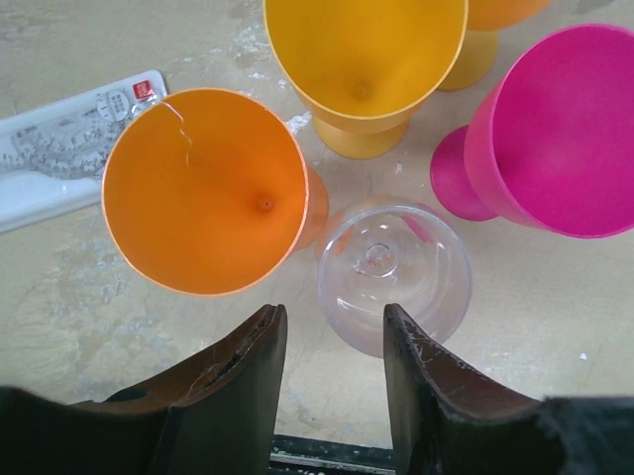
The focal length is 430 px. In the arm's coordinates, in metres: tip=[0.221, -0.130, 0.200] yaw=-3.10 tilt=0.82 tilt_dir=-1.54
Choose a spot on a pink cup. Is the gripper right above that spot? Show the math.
Pink cup: pixel (567, 160)
Spot straight below the gripper: (344, 270)
Gap right in the picture ≈ 0.129 m
Gap up in the picture ≈ 0.070 m
Picture right, in the arm's axes = (cos(yaw), sin(yaw)) = (cos(-3.10), sin(-3.10)) = (-0.999, -0.042)
Picture up, in the arm's axes = (-sin(yaw), cos(yaw)) = (0.042, -0.999)
Move = gap right · picture right + gap up · picture up = 0.129 · (-0.999, -0.042) + 0.070 · (0.042, -0.999) = (-0.126, -0.075) m
Target = tip + move = (0.221, -0.130) + (-0.126, -0.075) = (0.095, -0.205) m
Distance to move = √((-0.126)² + (-0.075)²) = 0.147 m
Lined up (within 0.02 m)? 0.147 ≥ 0.02, so no
